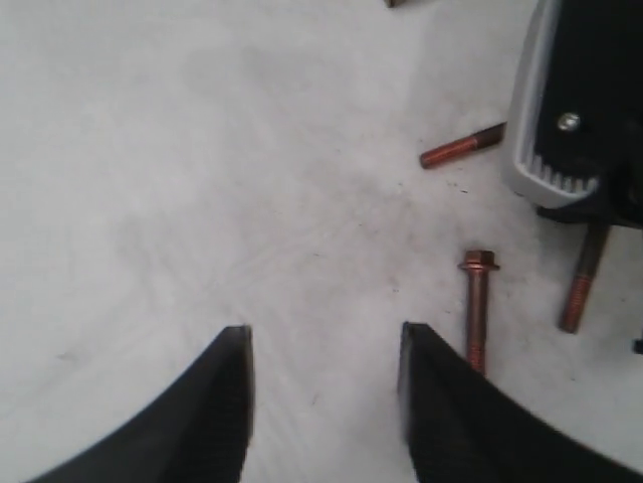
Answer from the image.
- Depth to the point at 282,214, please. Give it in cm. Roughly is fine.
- I'd estimate 25 cm.
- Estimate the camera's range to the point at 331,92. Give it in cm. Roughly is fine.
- The camera is 27 cm from the point at 331,92.
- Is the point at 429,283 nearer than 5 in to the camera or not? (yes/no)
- no
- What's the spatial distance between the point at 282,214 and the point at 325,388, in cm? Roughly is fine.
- Roughly 9 cm.
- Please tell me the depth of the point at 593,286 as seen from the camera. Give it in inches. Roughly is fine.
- Somewhere near 10 in.
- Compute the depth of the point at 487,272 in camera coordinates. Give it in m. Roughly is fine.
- It's about 0.24 m away.
